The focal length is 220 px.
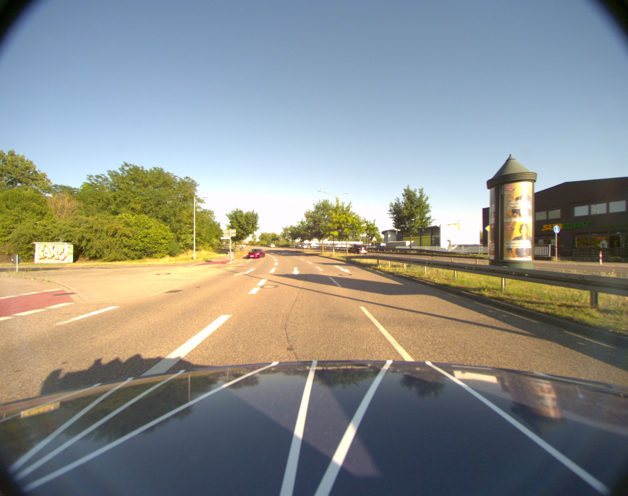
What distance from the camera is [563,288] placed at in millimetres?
4545

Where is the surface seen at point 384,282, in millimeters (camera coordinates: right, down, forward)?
(3217, 1479, 10197)

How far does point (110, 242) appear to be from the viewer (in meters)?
24.0

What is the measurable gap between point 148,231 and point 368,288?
2875cm

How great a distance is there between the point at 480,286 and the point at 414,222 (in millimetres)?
25835

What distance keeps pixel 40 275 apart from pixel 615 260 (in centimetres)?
4343

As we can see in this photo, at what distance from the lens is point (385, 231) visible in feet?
201

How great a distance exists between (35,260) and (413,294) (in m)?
36.2

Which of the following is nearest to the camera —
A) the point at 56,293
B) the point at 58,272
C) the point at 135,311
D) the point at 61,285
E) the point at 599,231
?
the point at 135,311

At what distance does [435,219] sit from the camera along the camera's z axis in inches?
1208

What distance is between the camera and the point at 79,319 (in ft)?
18.0

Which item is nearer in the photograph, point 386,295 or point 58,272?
point 386,295

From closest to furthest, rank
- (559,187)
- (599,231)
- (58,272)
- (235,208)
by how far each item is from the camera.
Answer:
1. (58,272)
2. (599,231)
3. (559,187)
4. (235,208)

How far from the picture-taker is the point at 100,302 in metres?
7.26

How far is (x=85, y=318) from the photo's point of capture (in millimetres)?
5557

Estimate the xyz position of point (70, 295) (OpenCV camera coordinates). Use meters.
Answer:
(-9.29, 1.71, 8.37)

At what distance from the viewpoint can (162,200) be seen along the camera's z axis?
1283 inches

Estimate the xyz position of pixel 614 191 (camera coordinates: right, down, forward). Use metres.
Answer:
(28.63, -5.67, 21.09)

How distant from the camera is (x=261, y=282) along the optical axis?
1084cm

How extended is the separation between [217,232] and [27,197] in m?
48.4

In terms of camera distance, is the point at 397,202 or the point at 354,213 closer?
the point at 354,213

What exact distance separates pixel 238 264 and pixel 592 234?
36.2 meters
